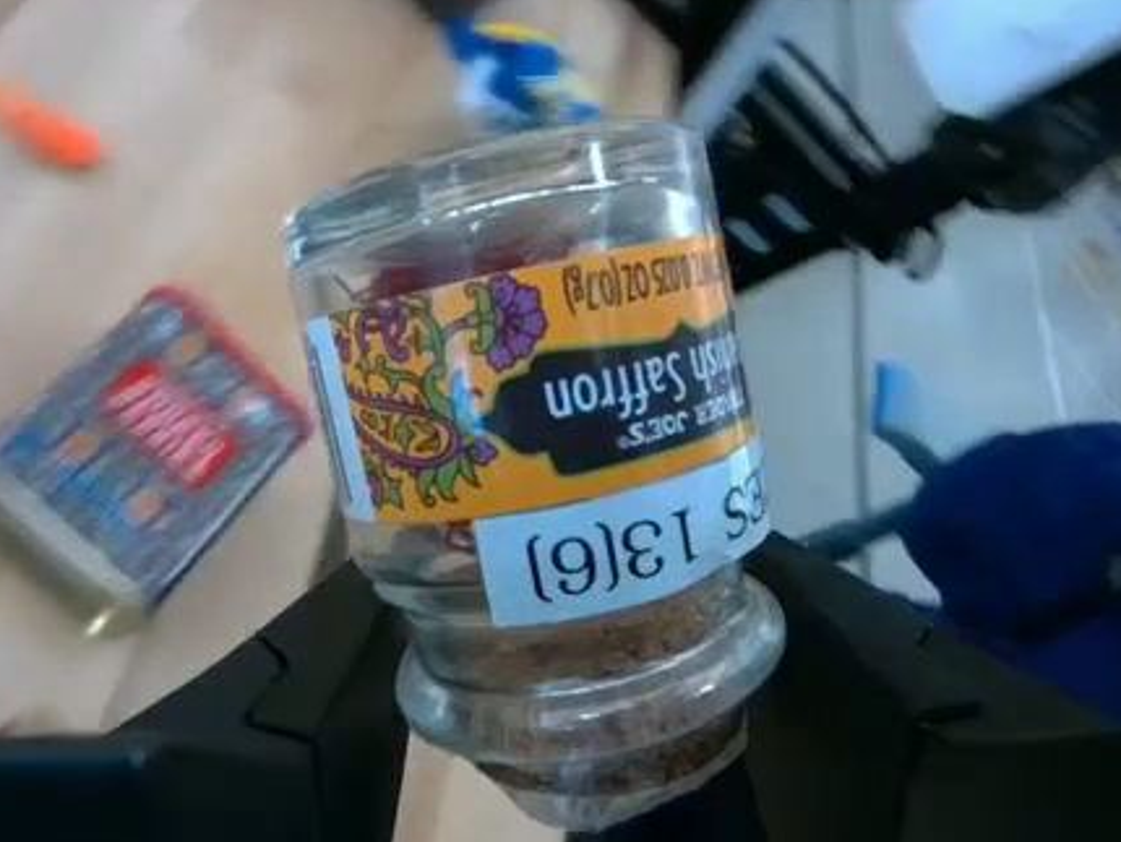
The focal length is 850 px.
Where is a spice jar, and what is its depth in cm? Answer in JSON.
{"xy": [512, 275], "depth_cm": 6.5}
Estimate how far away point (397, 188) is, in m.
0.07
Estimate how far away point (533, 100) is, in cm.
36.3
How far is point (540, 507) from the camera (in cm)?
6.6
